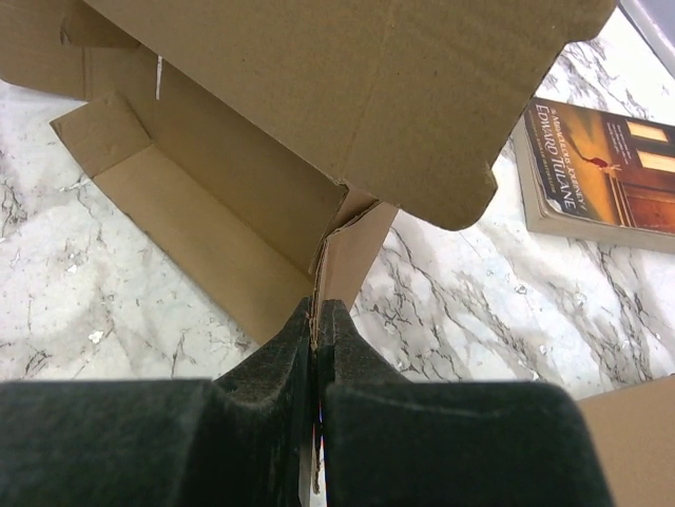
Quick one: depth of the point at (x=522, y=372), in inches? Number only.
10.2

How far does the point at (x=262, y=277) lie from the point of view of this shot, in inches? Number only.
9.7

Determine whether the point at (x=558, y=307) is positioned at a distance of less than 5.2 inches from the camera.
No

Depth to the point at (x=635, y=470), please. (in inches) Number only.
8.3

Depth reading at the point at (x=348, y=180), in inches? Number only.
5.2

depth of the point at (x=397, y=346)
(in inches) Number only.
9.9

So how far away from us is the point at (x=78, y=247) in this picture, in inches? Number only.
9.6

